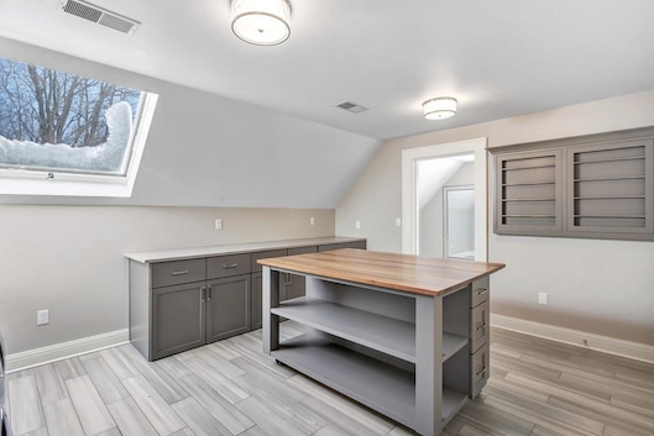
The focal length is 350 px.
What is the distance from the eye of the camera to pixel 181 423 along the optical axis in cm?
210

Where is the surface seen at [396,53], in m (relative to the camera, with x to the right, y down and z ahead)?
(0.43, -1.03, 2.17)

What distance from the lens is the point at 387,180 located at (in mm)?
4741

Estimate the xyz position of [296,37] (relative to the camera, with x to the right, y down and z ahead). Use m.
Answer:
(-0.18, -1.03, 1.98)

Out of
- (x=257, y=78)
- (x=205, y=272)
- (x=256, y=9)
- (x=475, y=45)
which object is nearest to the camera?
(x=256, y=9)

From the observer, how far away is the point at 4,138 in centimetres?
257

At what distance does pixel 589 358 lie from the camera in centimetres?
296

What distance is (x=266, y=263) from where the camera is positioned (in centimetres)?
282

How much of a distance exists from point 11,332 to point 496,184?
4470 mm

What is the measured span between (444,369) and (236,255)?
2.14 metres

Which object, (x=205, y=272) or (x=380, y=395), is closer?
(x=380, y=395)

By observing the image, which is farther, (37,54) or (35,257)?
(35,257)

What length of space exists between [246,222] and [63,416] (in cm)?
256

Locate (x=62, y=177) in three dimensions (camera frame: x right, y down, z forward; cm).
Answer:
(-223, -35, 296)

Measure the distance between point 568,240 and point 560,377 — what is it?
50.8 inches

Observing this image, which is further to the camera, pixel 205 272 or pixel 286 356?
pixel 205 272

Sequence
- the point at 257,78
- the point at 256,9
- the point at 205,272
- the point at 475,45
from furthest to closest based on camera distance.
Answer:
the point at 205,272
the point at 257,78
the point at 475,45
the point at 256,9

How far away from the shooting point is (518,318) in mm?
3589

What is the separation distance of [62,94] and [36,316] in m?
1.76

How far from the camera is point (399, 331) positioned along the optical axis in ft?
7.43

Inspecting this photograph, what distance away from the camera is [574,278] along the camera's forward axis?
3.25 m

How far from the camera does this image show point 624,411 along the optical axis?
2200 mm

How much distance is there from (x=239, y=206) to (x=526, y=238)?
10.4 feet
